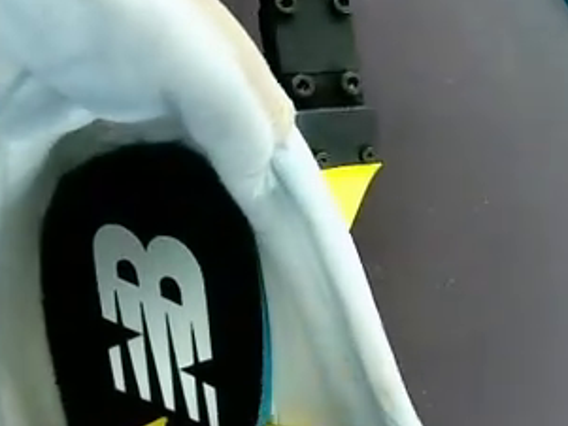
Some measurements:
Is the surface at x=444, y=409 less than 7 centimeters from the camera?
nope

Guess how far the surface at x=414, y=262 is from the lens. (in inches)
5.8 inches

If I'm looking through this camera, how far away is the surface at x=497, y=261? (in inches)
6.1 inches

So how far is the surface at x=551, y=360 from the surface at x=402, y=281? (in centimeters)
9.5 centimeters

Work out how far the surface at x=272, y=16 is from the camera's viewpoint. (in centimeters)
8.3 centimeters

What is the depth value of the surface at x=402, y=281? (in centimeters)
14.6 centimeters

